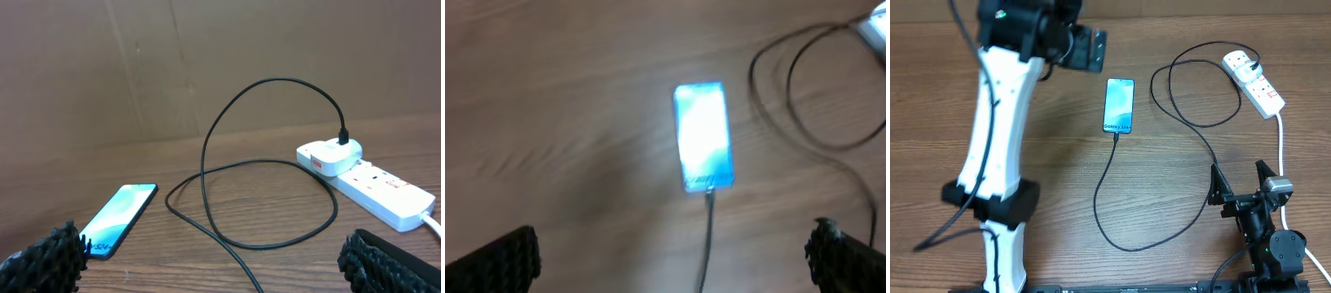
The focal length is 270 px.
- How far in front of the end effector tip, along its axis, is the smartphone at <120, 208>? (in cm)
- Around 26.7 centimetres to go.
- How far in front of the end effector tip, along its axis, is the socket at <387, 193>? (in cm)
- Around 19.8 centimetres to go.
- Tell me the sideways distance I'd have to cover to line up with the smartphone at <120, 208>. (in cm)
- Around 16.0 centimetres left.
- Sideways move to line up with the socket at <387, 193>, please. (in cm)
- Close to 20.1 centimetres right.
